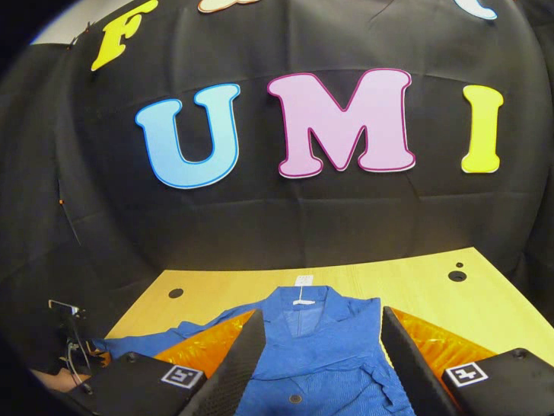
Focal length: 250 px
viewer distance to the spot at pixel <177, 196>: 72 cm
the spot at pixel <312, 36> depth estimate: 48 cm
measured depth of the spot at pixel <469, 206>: 58 cm
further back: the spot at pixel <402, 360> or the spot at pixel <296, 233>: The spot at pixel <296, 233>
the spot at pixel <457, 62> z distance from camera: 41 cm
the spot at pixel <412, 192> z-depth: 60 cm
